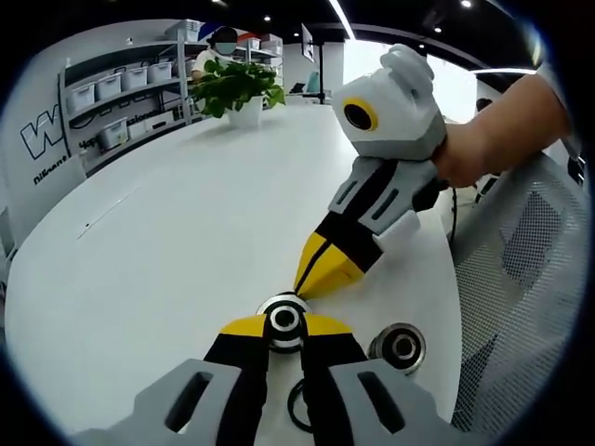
<question>Can you estimate how far point column 257, row 98 is from the wheel at column 284, row 317?</question>
<answer>0.753 m</answer>
<question>Can you estimate how far point column 376, row 115 is from point column 262, row 335?</question>
<answer>0.144 m</answer>
<question>Can you estimate how far point column 323, row 260 is from point column 218, row 248?</question>
<answer>0.122 m</answer>
<question>Can you estimate how far point column 333, row 373 is from point column 426, row 279?</question>
<answer>0.165 m</answer>
<question>From the camera's viewpoint, is point column 376, row 115 closer in than the wheel at column 284, row 317? Return a boolean.</question>
<answer>true</answer>
